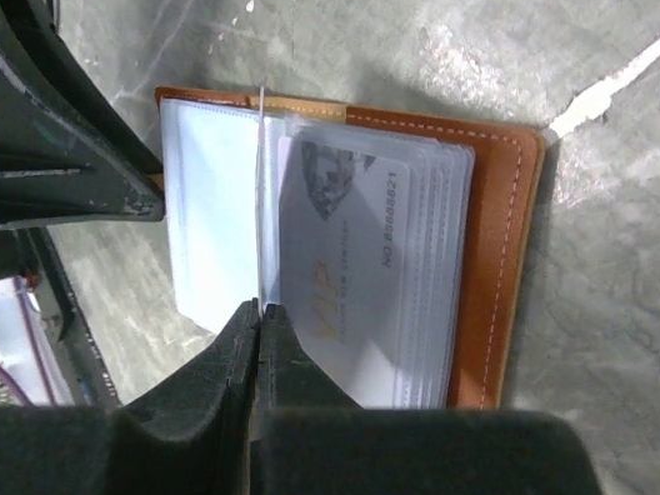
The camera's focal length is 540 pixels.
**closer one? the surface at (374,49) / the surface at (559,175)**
the surface at (559,175)

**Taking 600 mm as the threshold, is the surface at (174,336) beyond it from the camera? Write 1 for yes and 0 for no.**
0

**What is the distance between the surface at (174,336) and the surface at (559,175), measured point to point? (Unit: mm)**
roughly 231 mm

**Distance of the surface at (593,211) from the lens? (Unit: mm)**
roughly 118 mm

